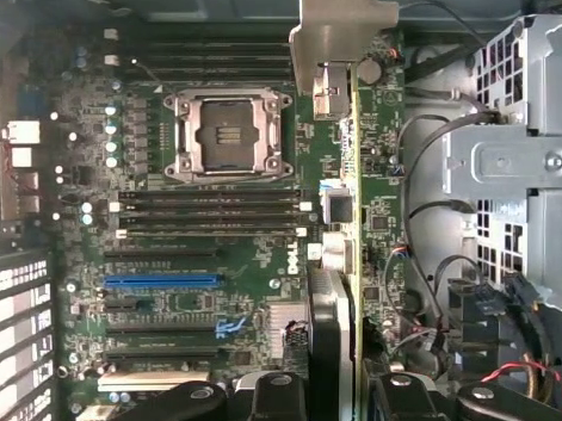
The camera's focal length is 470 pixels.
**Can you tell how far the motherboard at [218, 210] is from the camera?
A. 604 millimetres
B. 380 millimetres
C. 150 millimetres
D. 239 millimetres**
B. 380 millimetres

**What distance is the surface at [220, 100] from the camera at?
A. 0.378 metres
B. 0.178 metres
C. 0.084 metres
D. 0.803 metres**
A. 0.378 metres

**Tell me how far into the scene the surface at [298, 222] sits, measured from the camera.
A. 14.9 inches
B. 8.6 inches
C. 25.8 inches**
A. 14.9 inches

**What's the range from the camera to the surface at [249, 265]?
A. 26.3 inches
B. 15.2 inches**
B. 15.2 inches

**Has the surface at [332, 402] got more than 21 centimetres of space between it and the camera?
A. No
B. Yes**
A. No

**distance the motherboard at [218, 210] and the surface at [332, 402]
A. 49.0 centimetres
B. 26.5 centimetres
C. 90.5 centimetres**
B. 26.5 centimetres

